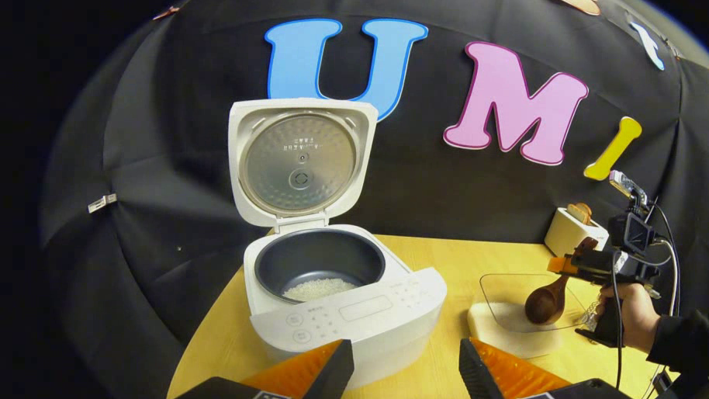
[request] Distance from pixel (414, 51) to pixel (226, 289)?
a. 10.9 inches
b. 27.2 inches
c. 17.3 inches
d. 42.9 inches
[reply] b.
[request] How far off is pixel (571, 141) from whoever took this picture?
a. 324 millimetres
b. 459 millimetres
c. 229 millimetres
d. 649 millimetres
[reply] b.
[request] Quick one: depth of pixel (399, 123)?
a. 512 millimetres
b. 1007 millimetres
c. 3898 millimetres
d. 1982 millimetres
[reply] a.
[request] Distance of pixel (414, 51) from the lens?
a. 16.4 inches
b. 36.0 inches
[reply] a.
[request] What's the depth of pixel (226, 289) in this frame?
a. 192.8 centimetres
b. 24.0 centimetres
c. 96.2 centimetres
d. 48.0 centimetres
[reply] d.
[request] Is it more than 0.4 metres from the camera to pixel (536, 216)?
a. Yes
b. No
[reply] a.
